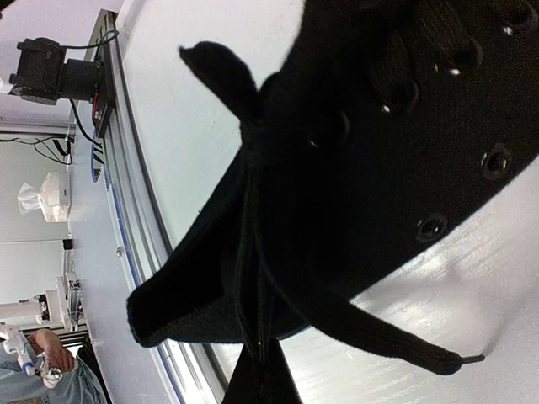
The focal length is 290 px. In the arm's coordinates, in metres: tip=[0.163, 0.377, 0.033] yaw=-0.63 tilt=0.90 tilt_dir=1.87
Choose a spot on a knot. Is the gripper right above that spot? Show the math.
Knot: pixel (253, 126)
Spot straight below the gripper: (330, 317)
Offset right in the picture: about 0.026 m, ignoring height (the point only appears left of the landing spot because of the viewpoint)
Offset up in the picture: about 0.065 m
Picture right, in the arm's axes = (cos(yaw), sin(yaw)) = (cos(-0.63), sin(-0.63)) = (0.808, -0.589)
Picture up, in the arm's axes = (-sin(yaw), cos(yaw)) = (0.589, 0.808)
Move = offset right * picture right + offset up * picture up = 0.026 * (0.808, -0.589) + 0.065 * (0.589, 0.808) = (0.059, 0.037) m
Goal = tip + move = (0.163, 0.377) + (0.059, 0.037) = (0.222, 0.414) m
Length of the move = sqrt(0.059^2 + 0.037^2) = 0.070 m
Lined up (within 0.02 m)? 0.070 >= 0.02, so no
